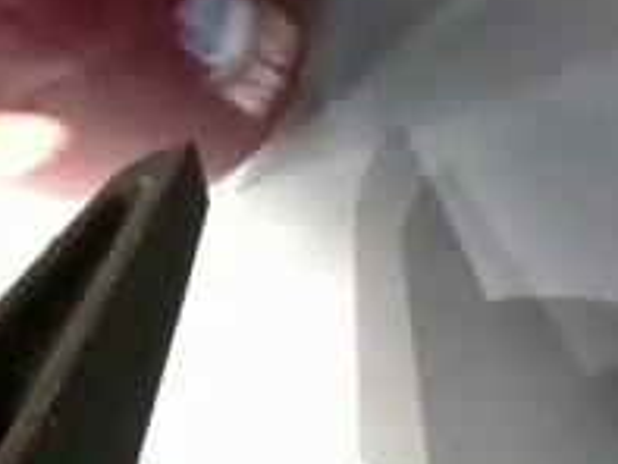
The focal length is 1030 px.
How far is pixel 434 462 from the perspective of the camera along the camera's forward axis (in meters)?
0.184

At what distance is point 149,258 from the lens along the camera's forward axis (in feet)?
0.366

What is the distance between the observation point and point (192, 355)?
0.653 ft

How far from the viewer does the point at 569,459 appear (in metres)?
0.178

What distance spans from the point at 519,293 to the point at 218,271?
0.057 meters

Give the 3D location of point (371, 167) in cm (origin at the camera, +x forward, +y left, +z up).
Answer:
(19.6, -1.2, 1.3)

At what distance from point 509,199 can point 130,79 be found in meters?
0.078

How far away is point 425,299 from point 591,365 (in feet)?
0.107

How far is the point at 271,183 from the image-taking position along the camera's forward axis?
20.1cm

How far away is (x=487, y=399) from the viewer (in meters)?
0.184

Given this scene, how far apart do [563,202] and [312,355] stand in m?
0.054

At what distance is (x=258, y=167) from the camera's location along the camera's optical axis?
0.201 m

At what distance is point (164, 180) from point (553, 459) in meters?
0.095

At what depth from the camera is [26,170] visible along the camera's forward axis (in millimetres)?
152

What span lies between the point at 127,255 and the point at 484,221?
3.80 inches

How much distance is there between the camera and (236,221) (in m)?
0.201

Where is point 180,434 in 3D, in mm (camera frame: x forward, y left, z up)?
(198, 22, -36)

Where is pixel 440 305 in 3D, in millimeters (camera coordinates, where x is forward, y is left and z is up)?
(189, -24, -13)
